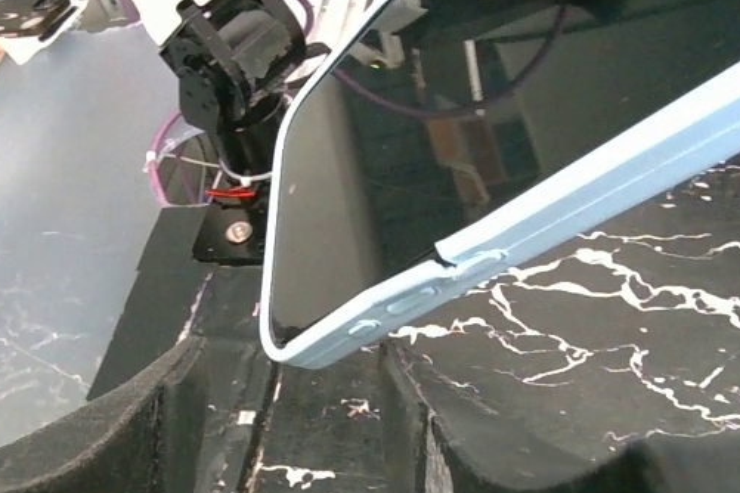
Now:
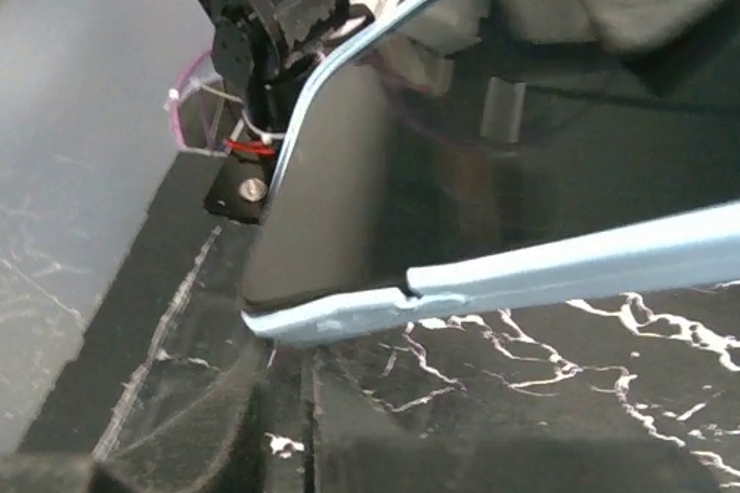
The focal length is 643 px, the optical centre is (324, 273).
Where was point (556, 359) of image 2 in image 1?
[564, 347]
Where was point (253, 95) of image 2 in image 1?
[225, 139]
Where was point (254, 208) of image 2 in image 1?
[242, 249]
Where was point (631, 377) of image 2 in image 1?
[643, 353]
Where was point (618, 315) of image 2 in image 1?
[618, 294]
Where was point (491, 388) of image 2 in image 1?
[504, 387]
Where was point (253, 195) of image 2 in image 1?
[240, 237]
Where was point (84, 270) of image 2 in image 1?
[82, 335]
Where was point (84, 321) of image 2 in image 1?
[87, 384]
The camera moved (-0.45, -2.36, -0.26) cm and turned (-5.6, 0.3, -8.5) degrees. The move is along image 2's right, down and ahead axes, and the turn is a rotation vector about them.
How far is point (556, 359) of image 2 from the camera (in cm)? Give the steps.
In image 1: (564, 347)
Lens distortion: small
Without the rotation = (564, 347) rotated by (5.6, -0.3, 8.5) degrees = (549, 318)
Disparity in y = 318 - 359 = -41 px
Pixels from centre = 318 - 273 = 45 px
Depth = (focal length * move down - pixels from centre * move ahead) / disparity = (643 * (-2.36) - 45 * (-0.26)) / (-41) = (-1517.48 - (-11.7)) / (-41) = -1505.78 / (-41) = 36.7 cm
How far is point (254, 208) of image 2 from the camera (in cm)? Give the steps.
In image 1: (242, 249)
Lens distortion: small
Without the rotation = (242, 249) rotated by (5.6, -0.3, 8.5) degrees = (247, 174)
Disparity in y = 174 - 208 = -34 px
Pixels from centre = 174 - 273 = -99 px
Depth = (focal length * move down - pixels from centre * move ahead) / disparity = (643 * (-2.36) - (-99) * (-0.26)) / (-34) = (-1517.48 - 25.74) / (-34) = -1543.22 / (-34) = 45.4 cm
